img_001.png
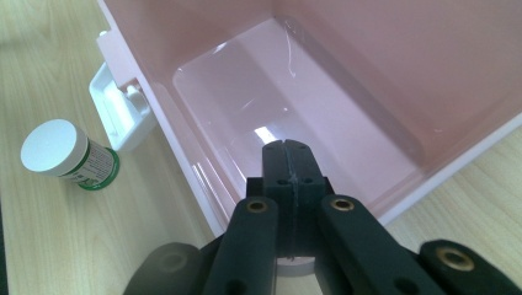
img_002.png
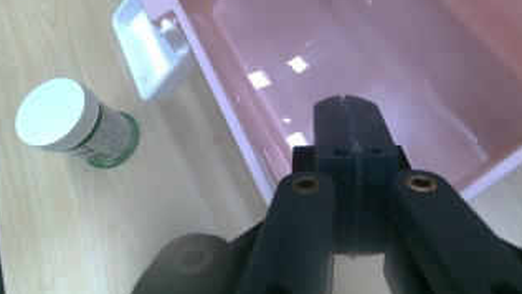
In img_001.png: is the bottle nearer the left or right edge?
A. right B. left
B.
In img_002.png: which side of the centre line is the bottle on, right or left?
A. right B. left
B.
